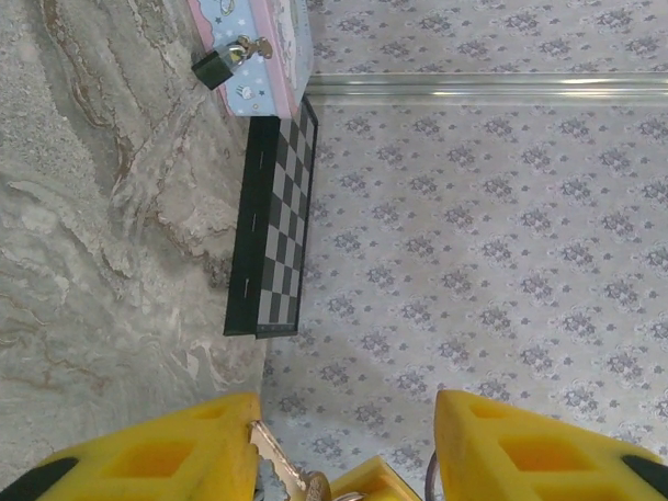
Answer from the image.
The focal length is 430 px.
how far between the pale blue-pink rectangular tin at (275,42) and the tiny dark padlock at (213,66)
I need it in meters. 0.064 meters.
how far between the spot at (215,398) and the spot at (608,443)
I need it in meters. 0.485 meters.
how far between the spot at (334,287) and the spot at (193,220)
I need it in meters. 0.372 meters.
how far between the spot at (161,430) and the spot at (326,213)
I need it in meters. 0.731 meters.
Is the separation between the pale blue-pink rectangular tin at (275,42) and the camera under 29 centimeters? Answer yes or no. No.
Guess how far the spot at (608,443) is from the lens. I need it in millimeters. 67 millimeters.
